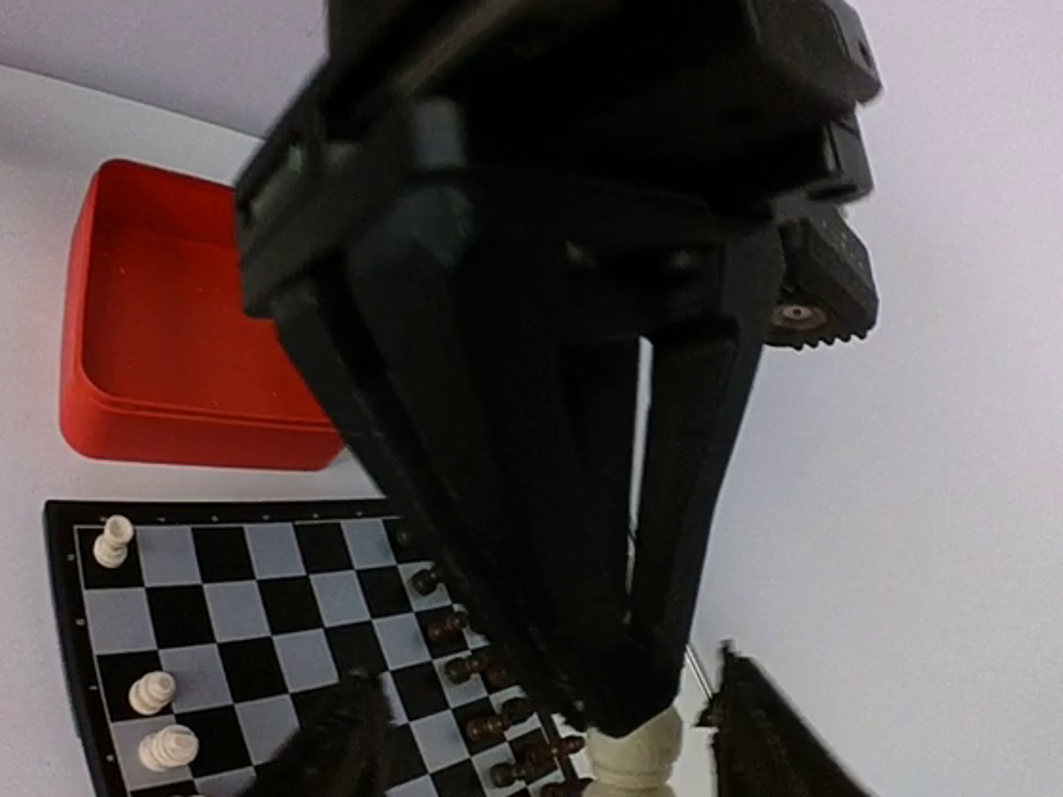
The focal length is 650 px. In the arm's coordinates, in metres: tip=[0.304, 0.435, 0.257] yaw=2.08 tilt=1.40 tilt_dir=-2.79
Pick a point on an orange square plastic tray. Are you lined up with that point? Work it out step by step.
Orange square plastic tray: pixel (182, 381)
Going straight down, the gripper lands at: (546, 699)
Offset right in the picture ≈ -0.072 m
Offset up in the picture ≈ 0.237 m
Picture right, in the arm's axes = (cos(yaw), sin(yaw)) = (cos(2.08), sin(2.08)) = (-0.487, 0.873)
Picture up, in the arm's axes = (-sin(yaw), cos(yaw)) = (-0.873, -0.487)
Move = offset right × picture right + offset up × picture up = -0.072 × (-0.487, 0.873) + 0.237 × (-0.873, -0.487) = (-0.172, -0.178) m
New position = tip + move = (0.304, 0.435) + (-0.172, -0.178) = (0.132, 0.257) m
Length of the move = √((-0.172)² + (-0.178)²) = 0.248 m
Lined up (within 0.02 m)? 0.248 ≥ 0.02, so no
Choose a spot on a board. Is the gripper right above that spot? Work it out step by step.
Board: pixel (254, 602)
Going straight down, the gripper lands at: (546, 699)
Offset right in the picture ≈ 0.015 m (measured in the arm's xy plane; from this camera angle, the point appears left of the landing spot)
Offset up in the picture ≈ 0.117 m
Picture right, in the arm's axes = (cos(yaw), sin(yaw)) = (cos(2.08), sin(2.08)) = (-0.487, 0.873)
Picture up, in the arm's axes = (-sin(yaw), cos(yaw)) = (-0.873, -0.487)
Move = offset right × picture right + offset up × picture up = 0.015 × (-0.487, 0.873) + 0.117 × (-0.873, -0.487) = (-0.109, -0.044) m
New position = tip + move = (0.304, 0.435) + (-0.109, -0.044) = (0.195, 0.391) m
Length of the move = √((-0.109)² + (-0.044)²) = 0.118 m
Lined up (within 0.02 m)? 0.118 ≥ 0.02, so no
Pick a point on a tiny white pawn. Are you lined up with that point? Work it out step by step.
Tiny white pawn: pixel (116, 536)
Going straight down, the gripper lands at: (546, 699)
Offset right in the picture ≈ -0.065 m
Offset up in the picture ≈ 0.101 m
Picture right, in the arm's axes = (cos(yaw), sin(yaw)) = (cos(2.08), sin(2.08)) = (-0.487, 0.873)
Picture up, in the arm's axes = (-sin(yaw), cos(yaw)) = (-0.873, -0.487)
Move = offset right × picture right + offset up × picture up = -0.065 × (-0.487, 0.873) + 0.101 × (-0.873, -0.487) = (-0.057, -0.106) m
New position = tip + move = (0.304, 0.435) + (-0.057, -0.106) = (0.247, 0.329) m
Length of the move = √((-0.057)² + (-0.106)²) = 0.120 m
Lined up (within 0.02 m)? 0.120 ≥ 0.02, so no
